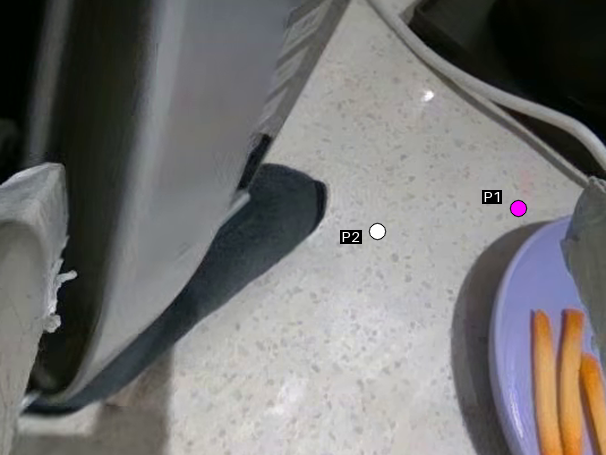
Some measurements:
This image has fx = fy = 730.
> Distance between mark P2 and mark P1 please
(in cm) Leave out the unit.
8.1
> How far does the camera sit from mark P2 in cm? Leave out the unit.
34.9
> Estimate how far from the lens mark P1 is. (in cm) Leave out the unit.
38.1
